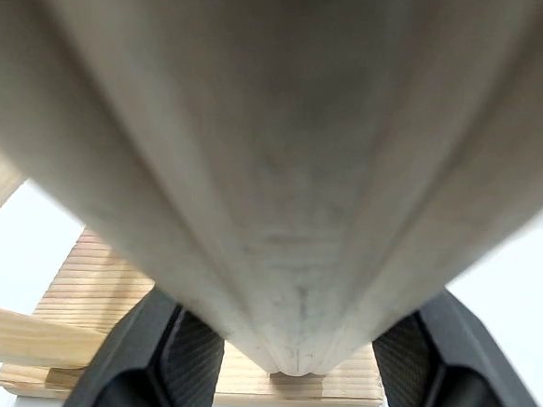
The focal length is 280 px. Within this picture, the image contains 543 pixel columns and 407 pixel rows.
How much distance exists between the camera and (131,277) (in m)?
0.194

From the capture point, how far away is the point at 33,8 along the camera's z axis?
32 mm

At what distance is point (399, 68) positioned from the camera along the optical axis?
30 millimetres

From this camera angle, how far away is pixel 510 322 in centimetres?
18.7

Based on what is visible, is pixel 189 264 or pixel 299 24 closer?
pixel 299 24

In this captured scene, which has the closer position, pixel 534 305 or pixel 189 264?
pixel 189 264

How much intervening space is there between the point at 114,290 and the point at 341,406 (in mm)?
154

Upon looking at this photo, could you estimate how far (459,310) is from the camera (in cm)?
5.8

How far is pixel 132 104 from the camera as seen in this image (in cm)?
3.5

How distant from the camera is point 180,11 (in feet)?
0.097

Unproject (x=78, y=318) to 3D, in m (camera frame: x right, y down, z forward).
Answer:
(-0.117, 0.071, 0.177)

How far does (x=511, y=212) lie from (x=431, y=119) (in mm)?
20

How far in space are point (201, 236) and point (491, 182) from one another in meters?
0.042

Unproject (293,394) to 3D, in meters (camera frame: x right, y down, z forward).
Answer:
(0.011, 0.099, 0.141)

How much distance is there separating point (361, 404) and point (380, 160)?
0.142 meters

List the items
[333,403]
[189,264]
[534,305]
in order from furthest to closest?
[534,305] > [333,403] > [189,264]

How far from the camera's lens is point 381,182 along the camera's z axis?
0.123 feet

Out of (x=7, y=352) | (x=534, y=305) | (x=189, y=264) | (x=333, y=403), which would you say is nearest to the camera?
(x=189, y=264)

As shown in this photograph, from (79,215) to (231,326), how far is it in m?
0.040

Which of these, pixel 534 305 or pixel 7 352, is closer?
pixel 7 352

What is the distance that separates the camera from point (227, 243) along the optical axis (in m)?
0.047

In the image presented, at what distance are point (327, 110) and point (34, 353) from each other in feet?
0.502

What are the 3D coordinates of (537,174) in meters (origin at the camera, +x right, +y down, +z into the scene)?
(0.035, -0.004, 0.035)
